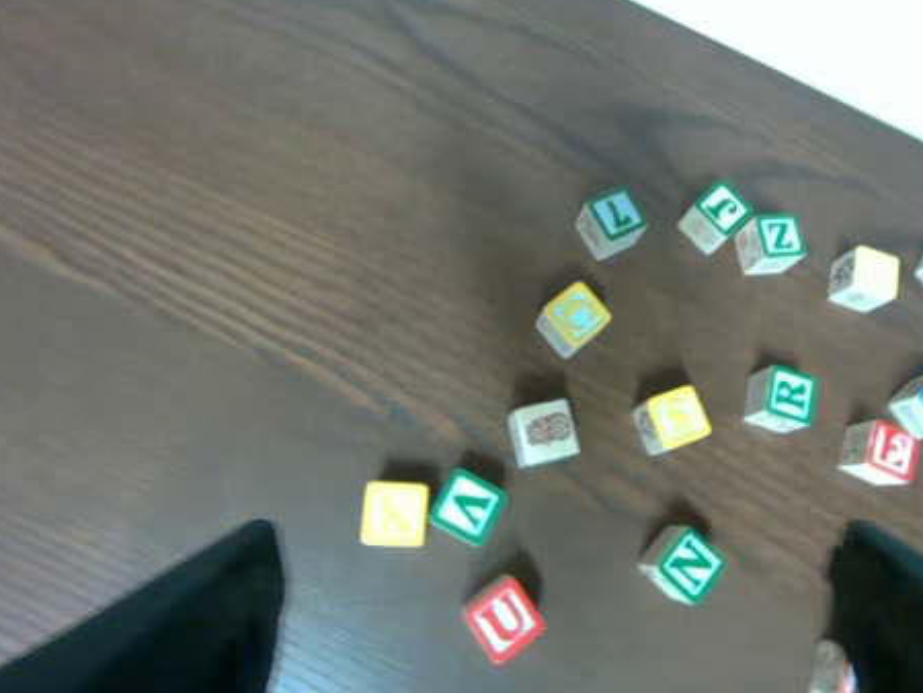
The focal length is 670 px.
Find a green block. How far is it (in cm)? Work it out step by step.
Pixel: (472, 499)
Edge pixels: (454, 536), (481, 481)
Span in the image = sqrt((481 - 454)^2 + (536 - 481)^2) = 61 px
Real span ≈ 3.0 cm
Depth = focal length * real span / span in the image = 670 * 3.0 / 61 = 33.0 cm
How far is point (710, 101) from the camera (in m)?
0.482
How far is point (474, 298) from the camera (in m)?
0.406
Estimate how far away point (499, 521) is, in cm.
37.1
